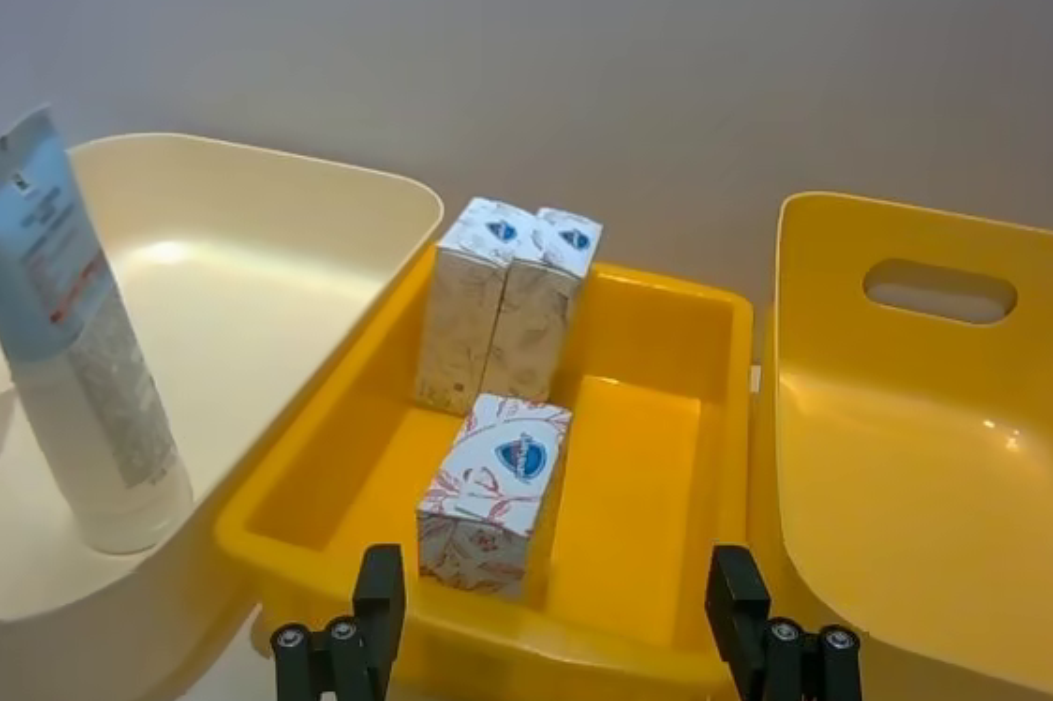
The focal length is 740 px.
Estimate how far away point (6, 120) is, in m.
0.527
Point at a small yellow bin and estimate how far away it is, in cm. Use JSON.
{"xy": [611, 645], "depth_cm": 22.6}
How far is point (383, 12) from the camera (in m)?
0.409
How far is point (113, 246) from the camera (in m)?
0.495
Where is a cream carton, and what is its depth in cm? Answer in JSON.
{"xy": [478, 248], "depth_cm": 34.3}
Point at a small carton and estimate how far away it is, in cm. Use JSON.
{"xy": [491, 505], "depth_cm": 22.2}
